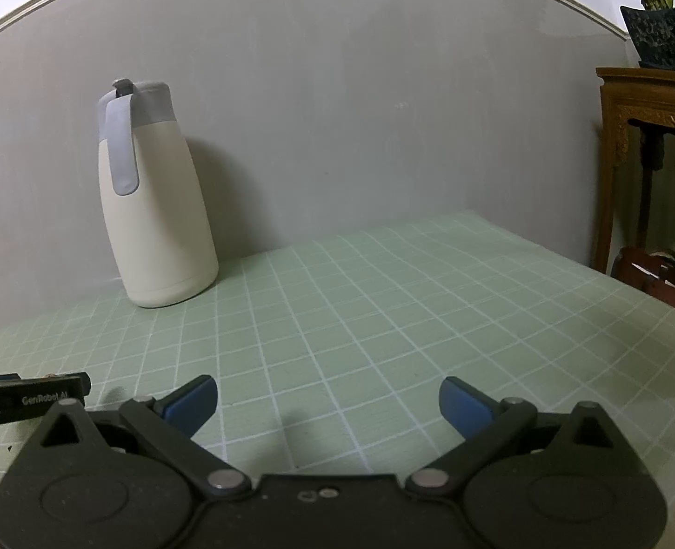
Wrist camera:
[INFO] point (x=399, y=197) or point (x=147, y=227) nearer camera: point (x=147, y=227)
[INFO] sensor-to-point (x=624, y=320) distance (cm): 23.1
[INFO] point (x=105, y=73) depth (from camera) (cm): 36.3
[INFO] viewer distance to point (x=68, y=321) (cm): 36.8
